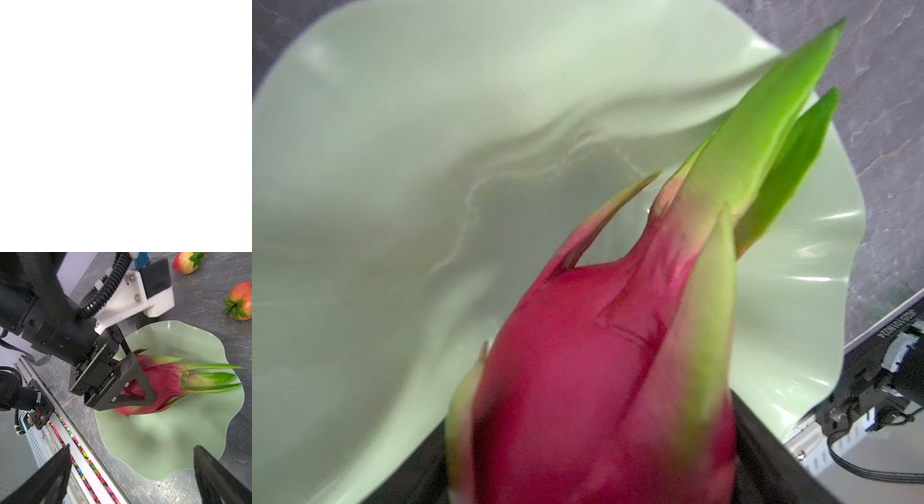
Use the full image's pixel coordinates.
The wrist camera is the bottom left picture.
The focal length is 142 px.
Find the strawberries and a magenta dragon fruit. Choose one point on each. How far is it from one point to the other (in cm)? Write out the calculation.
Strawberries: at (187, 262), depth: about 31.3 cm
Magenta dragon fruit: at (164, 378), depth: about 20.1 cm
Offset in the image plane: about 25.0 cm
Depth offset = 31.3 - 20.1 = 11.2 cm
Total distance = sqrt(offset in the image plane^2 + depth offset^2) = sqrt(25.0^2 + 11.2^2) = 27.4 cm
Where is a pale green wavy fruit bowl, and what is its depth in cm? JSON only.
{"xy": [168, 437], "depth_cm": 23.1}
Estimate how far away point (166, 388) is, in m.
0.20
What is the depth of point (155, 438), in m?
0.24
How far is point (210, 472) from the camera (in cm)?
7.8
